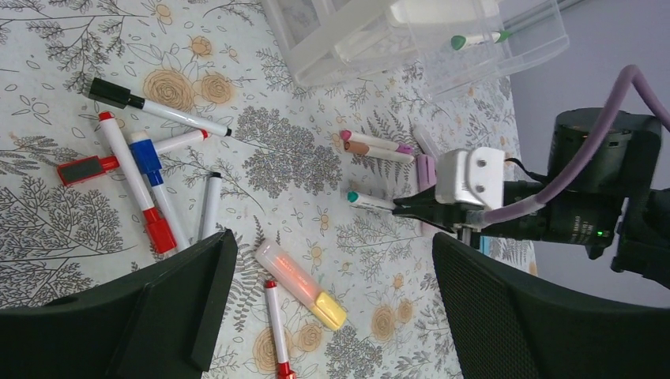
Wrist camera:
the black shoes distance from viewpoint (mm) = not in this picture
red-tipped marker in view = true
pixel of the orange-and-yellow highlighter = <301, 284>
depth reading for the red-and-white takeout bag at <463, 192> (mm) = not in view
point <419, 23> depth value (mm) = 284
